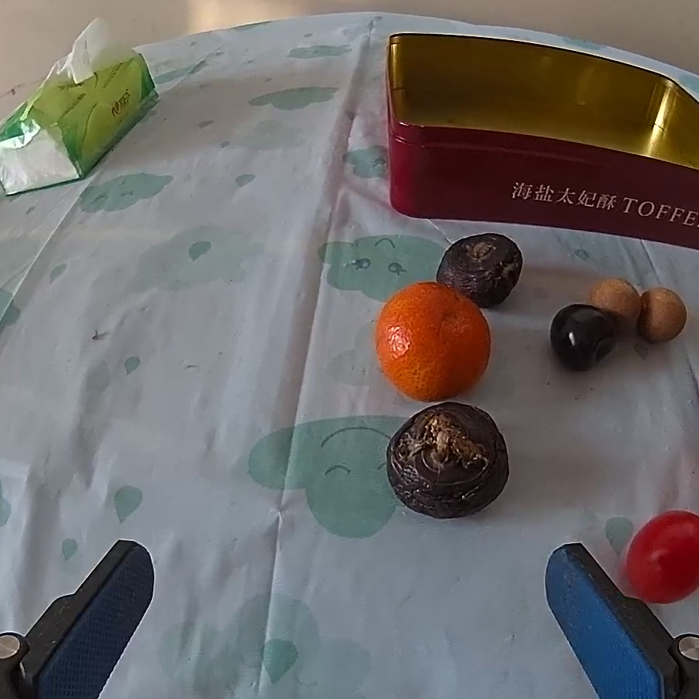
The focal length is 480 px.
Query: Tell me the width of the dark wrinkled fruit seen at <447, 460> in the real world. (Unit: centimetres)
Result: roughly 3.7 centimetres
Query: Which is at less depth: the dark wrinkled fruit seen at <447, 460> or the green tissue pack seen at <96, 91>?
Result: Pretty sure it's the dark wrinkled fruit.
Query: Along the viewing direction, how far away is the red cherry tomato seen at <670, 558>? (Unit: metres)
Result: I'd say 0.112 metres.
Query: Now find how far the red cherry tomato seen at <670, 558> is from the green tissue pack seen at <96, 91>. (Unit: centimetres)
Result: Estimated: 43.4 centimetres.
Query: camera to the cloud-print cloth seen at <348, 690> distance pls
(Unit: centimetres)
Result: It's about 12.4 centimetres away.
